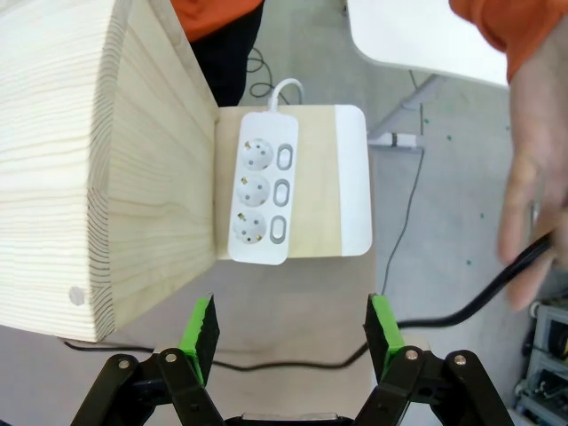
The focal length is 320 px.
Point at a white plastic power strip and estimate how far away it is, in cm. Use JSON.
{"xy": [267, 154], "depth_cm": 36.8}
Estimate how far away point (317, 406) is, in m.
0.451
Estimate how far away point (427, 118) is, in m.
1.426
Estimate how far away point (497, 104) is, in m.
1.446
